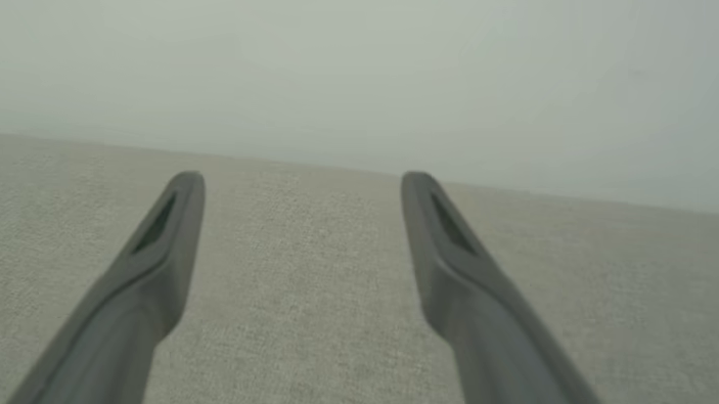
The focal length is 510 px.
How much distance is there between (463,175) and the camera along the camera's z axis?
641mm

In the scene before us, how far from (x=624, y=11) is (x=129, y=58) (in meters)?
0.594

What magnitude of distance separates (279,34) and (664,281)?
1.489ft

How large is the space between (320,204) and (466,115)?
0.846 feet

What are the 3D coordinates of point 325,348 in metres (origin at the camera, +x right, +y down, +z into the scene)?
(-0.020, 0.084, 0.295)

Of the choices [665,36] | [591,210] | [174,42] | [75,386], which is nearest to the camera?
[75,386]

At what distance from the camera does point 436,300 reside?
8.8 cm

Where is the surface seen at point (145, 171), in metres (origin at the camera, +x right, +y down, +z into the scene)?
(-0.210, -0.030, 0.468)

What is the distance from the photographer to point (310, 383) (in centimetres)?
27.5

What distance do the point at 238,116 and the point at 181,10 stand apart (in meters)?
0.153

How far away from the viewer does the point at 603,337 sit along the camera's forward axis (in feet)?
1.036

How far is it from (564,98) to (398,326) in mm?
382

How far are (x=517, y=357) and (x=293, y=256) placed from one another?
0.976 feet

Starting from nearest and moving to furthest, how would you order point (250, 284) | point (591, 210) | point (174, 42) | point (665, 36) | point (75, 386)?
1. point (75, 386)
2. point (250, 284)
3. point (591, 210)
4. point (665, 36)
5. point (174, 42)

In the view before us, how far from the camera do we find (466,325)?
8.0 centimetres

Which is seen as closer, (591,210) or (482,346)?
(482,346)

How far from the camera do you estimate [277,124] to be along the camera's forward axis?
2.134 feet

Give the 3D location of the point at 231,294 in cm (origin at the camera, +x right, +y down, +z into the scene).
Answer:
(-8.4, 6.0, 32.5)

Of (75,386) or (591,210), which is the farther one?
(591,210)

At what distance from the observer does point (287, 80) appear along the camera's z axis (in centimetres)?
61.5

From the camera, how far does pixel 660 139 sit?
1.904ft

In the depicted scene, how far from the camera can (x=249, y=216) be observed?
0.404 meters

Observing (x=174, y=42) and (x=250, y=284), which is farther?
(x=174, y=42)
